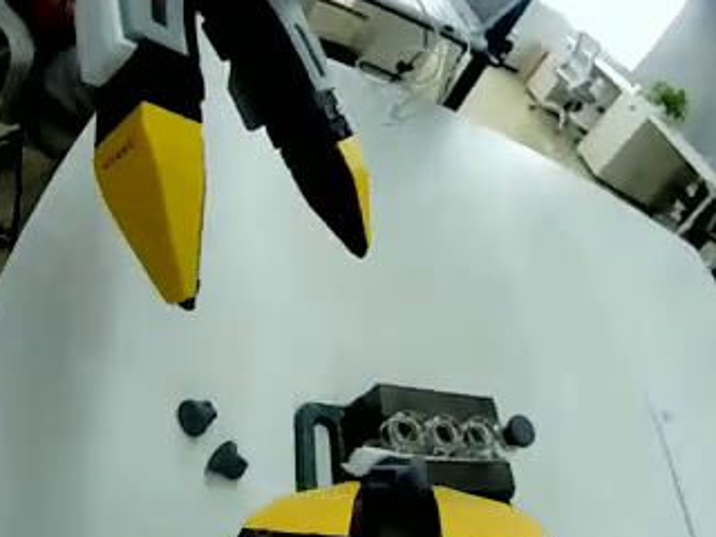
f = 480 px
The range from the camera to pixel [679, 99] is 333.8 centimeters.
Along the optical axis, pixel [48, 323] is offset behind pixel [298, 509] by 12.3 centimeters.
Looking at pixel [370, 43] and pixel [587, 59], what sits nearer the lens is pixel [370, 43].
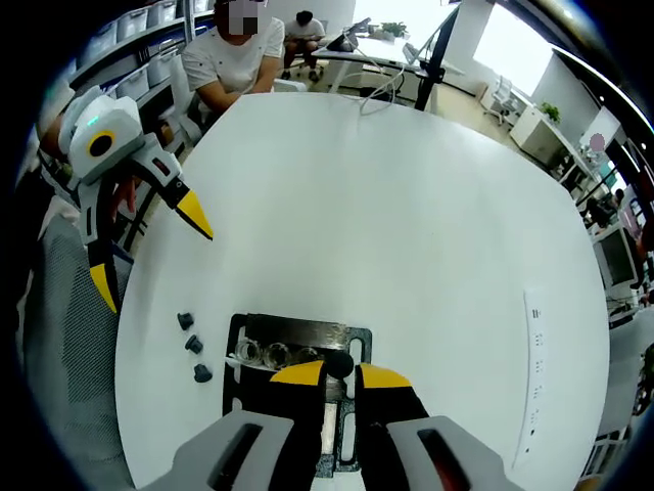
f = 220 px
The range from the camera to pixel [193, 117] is 60.7 centimeters.
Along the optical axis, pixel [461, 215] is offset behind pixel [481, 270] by 3.7 centimeters.
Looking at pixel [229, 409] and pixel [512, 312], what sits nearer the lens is pixel [229, 409].
